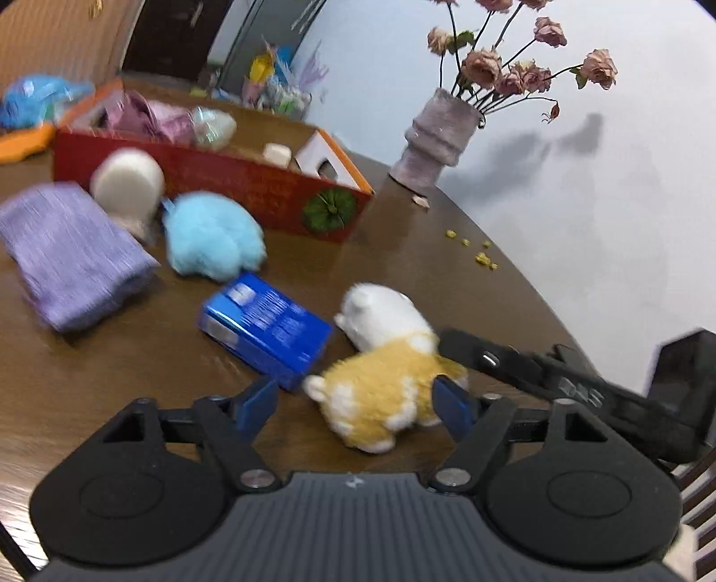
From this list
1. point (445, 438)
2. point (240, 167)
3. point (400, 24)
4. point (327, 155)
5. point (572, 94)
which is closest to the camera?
point (445, 438)

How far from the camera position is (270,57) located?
2.151 meters

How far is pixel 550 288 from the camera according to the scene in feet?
2.110

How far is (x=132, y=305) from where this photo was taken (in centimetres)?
18.9

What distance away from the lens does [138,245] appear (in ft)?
0.636

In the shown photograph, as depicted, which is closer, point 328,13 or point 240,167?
point 240,167

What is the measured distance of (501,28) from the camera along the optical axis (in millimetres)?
713

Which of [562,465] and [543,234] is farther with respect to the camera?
[543,234]

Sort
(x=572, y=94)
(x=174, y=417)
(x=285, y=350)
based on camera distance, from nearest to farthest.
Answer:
(x=174, y=417) → (x=285, y=350) → (x=572, y=94)

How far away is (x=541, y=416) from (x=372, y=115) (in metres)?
1.461

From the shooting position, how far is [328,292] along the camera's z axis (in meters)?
0.303

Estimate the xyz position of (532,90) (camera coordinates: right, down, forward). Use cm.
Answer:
(35.2, -41.8, 50.6)

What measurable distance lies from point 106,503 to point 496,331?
1.439ft

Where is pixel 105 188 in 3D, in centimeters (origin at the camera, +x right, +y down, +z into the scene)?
(-19.7, -8.7, 19.7)

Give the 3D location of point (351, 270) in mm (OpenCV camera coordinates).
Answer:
(-5, -29, 349)

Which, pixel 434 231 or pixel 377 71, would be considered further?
pixel 377 71

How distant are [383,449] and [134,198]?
0.857 ft

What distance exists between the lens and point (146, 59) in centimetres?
283.4

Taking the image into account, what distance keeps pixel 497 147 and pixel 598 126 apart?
293 millimetres

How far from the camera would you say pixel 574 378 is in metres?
0.133

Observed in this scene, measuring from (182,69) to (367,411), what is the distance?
489.9cm

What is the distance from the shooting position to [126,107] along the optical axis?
0.267 metres

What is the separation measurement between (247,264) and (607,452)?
0.252 meters
